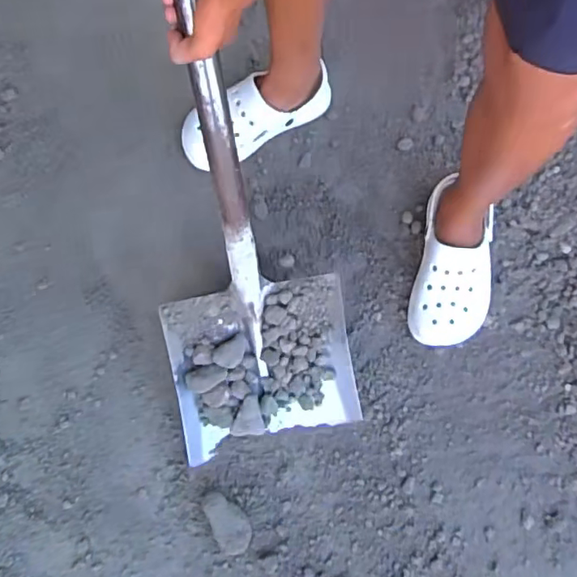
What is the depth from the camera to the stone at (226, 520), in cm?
71.2
